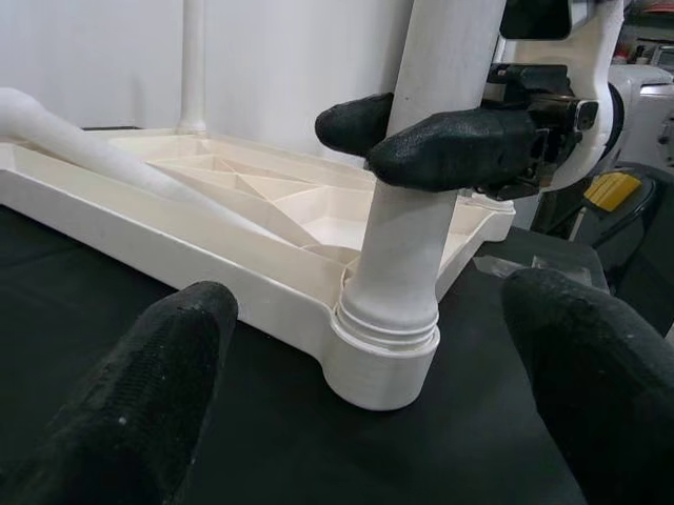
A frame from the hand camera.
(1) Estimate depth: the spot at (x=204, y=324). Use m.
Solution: About 0.081 m.
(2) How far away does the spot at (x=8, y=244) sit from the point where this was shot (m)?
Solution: That's 0.311 m.
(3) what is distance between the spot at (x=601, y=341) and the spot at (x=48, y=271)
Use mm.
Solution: Roughly 323 mm.
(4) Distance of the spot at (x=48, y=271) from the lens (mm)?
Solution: About 287 mm.
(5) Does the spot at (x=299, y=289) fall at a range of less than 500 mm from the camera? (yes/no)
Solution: yes
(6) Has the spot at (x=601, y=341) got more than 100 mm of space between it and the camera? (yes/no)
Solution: no
